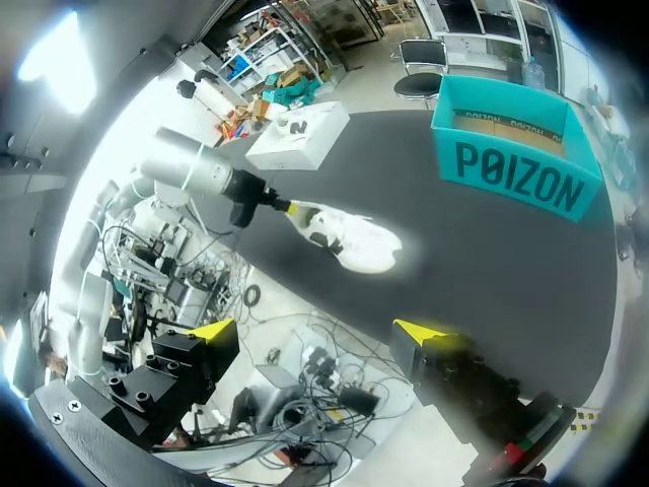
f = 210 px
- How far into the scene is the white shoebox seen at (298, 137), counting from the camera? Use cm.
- Approximately 84.1 cm.
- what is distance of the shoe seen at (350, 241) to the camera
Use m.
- Approximately 0.423 m.
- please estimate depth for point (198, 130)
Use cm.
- Approximately 375.2 cm.
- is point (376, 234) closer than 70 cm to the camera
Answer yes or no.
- Yes.
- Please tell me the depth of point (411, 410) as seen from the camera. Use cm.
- Approximately 72.5 cm.
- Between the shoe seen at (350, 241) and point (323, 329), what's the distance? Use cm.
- Approximately 88.8 cm.
